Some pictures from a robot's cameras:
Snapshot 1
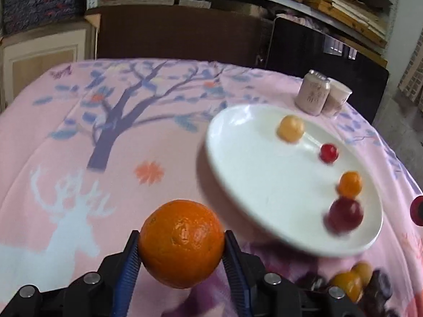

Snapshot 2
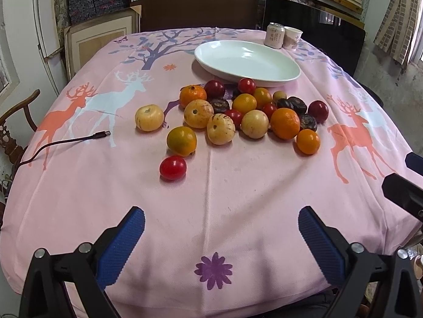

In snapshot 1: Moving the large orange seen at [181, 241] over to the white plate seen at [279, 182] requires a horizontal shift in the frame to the right.
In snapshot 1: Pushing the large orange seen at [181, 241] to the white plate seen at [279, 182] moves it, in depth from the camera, farther
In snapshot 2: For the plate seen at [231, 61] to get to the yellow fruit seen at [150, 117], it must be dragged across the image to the left.
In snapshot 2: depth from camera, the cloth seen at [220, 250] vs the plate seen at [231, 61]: closer
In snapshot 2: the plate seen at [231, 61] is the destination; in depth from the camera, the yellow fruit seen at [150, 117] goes farther
